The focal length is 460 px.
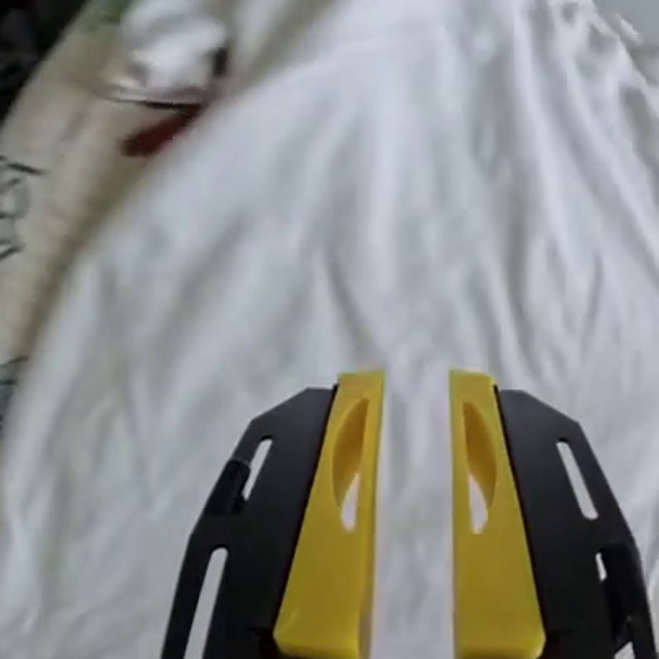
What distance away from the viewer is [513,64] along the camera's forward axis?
28.5 cm

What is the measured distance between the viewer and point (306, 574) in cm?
6.9

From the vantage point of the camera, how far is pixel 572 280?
29.2 centimetres

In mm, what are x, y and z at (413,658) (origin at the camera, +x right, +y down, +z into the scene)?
(47, 214, 251)

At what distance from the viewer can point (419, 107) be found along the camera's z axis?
268 mm

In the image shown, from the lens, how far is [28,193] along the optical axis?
23.7 centimetres

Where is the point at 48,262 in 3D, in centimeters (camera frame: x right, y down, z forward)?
(-15.7, -3.9, 23.5)

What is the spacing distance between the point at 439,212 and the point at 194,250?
0.142 m

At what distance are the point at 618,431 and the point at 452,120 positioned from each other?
0.851 ft

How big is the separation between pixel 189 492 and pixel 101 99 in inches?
9.08

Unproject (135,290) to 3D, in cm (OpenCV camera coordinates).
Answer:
(-10.0, -2.1, 23.1)

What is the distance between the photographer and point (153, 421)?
228mm

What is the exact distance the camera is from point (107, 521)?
0.218 m

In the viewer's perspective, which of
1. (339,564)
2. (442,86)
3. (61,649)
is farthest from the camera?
(442,86)

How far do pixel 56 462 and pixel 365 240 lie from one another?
20.4cm

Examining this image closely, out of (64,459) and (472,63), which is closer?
(64,459)

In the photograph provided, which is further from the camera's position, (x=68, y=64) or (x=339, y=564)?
(x=68, y=64)

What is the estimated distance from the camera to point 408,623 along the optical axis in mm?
252

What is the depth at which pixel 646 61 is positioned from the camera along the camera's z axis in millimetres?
327

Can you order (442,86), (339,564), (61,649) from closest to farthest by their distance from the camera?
(339,564) < (61,649) < (442,86)

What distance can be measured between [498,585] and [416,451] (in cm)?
20.3

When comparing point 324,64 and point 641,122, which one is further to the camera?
point 641,122

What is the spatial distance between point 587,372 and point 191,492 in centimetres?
27.1
